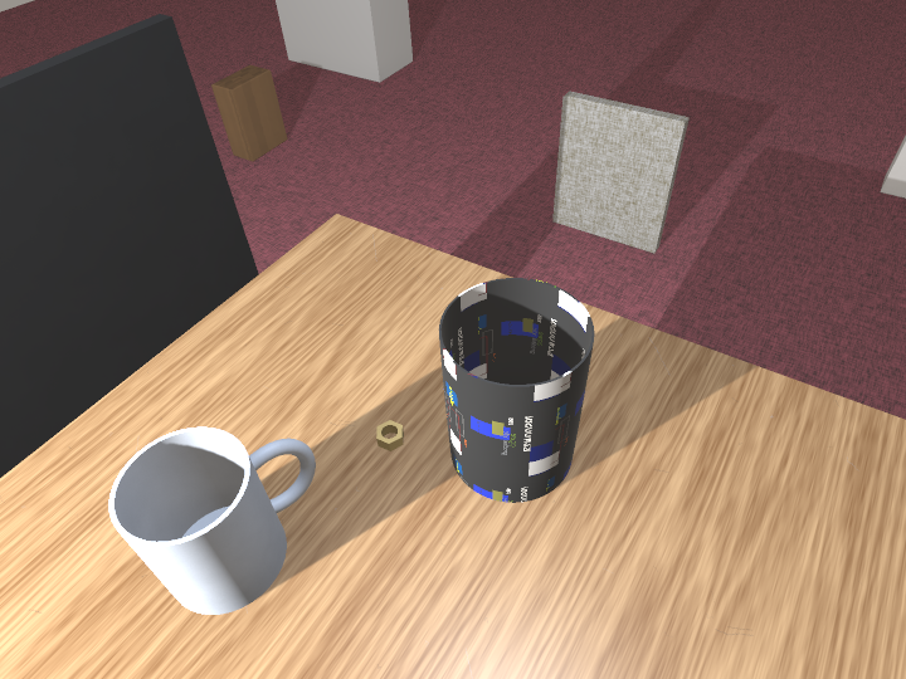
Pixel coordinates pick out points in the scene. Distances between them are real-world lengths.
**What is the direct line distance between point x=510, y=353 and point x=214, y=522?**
9.0 inches

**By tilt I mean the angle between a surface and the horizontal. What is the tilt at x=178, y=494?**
90°

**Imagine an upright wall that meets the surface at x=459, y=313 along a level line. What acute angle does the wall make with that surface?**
0°

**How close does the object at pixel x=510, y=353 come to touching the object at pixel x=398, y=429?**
1.4 inches

